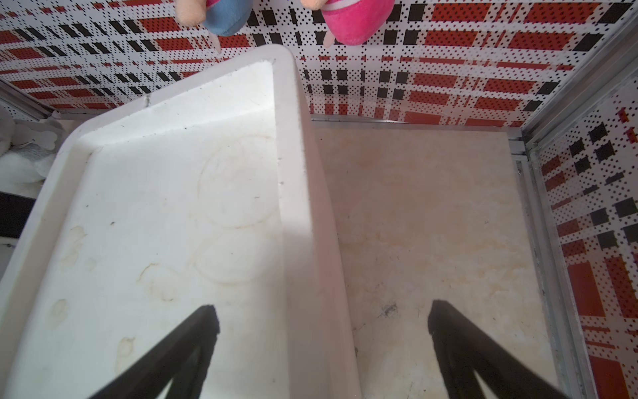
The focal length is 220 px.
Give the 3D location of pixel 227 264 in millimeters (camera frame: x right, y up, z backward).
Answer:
(-54, -37, -131)

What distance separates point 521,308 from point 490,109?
318mm

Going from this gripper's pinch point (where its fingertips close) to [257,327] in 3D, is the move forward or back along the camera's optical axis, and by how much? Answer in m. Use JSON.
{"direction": "forward", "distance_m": 0.022}

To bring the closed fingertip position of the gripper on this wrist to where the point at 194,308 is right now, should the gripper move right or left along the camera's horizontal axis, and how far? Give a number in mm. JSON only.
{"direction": "left", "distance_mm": 73}

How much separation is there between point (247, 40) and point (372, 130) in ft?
0.92

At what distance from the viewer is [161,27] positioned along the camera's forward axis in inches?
15.13

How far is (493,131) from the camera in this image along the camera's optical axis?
0.43 m

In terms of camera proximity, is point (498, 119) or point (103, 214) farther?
point (498, 119)

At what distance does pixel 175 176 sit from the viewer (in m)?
0.16

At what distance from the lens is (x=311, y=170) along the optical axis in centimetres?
11.8

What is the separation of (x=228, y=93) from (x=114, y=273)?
0.435 feet

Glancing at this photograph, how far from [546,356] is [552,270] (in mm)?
127

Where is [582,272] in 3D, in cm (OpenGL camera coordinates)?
(39.0, -10.5, -33.1)

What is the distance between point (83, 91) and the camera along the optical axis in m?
0.56

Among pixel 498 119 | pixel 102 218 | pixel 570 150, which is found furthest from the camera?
pixel 498 119

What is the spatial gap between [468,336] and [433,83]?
431 mm

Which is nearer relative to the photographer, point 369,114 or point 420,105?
point 420,105

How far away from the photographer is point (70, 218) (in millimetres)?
170

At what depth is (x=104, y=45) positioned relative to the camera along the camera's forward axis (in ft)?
1.41

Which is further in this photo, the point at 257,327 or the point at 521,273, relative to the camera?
the point at 521,273

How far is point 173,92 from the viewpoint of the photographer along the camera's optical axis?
6.24 inches

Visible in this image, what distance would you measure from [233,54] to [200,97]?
0.33 meters

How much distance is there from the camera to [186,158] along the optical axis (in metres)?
0.17

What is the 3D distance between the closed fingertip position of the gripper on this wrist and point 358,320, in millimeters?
273

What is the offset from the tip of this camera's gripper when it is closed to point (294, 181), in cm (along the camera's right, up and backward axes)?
(-1.3, 5.8, -1.7)

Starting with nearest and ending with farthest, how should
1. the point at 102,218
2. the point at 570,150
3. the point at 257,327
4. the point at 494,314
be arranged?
the point at 257,327
the point at 102,218
the point at 494,314
the point at 570,150

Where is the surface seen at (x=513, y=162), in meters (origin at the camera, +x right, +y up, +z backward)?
(0.358, 0.058, -0.414)
